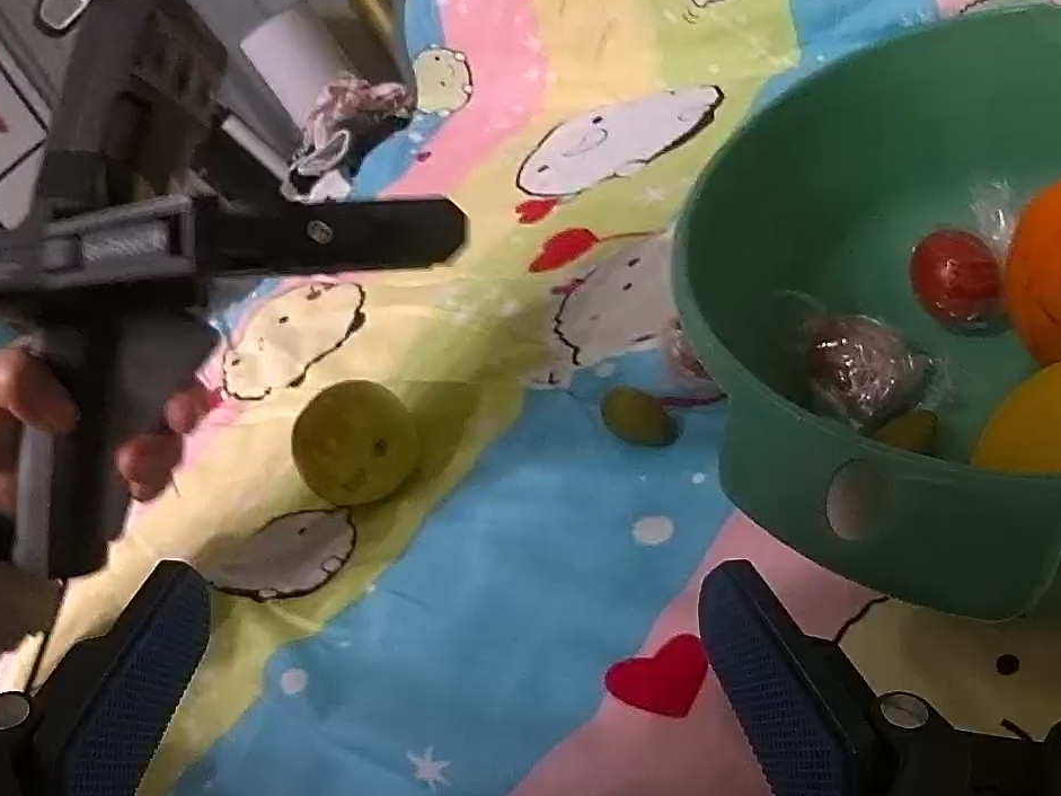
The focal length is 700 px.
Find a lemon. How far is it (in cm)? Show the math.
Position in the image: (352, 433)
Edge pixels: (298, 471), (411, 415)
Size in pixels = √((411 - 298)² + (471 - 415)²) = 126 px
Real size ≈ 5.4 cm
Distance from the camera = focal length · real size / size in pixels = 700 · 5.4 / 126 = 30.0 cm
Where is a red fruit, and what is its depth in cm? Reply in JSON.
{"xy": [954, 271], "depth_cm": 17.3}
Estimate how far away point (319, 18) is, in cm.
120.3
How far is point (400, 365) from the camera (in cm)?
39.0
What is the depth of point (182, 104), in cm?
22.2
